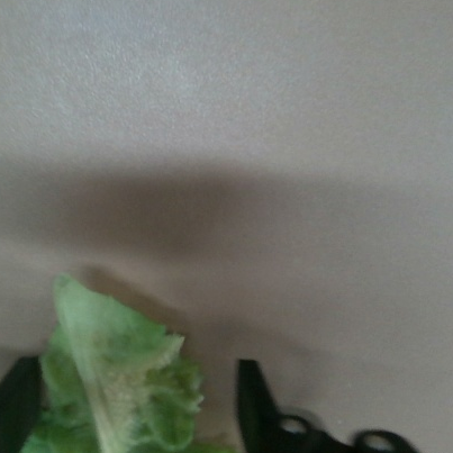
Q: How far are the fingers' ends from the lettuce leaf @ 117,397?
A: 0.6 inches
